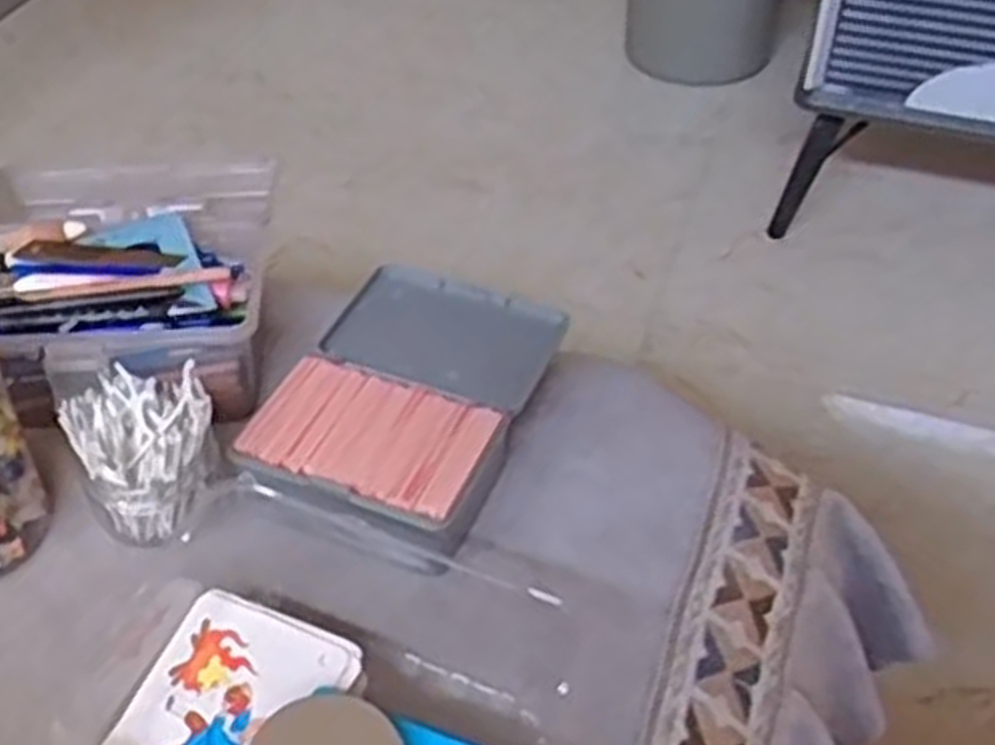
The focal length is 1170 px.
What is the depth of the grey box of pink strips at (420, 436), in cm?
63.5
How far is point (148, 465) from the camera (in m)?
0.559
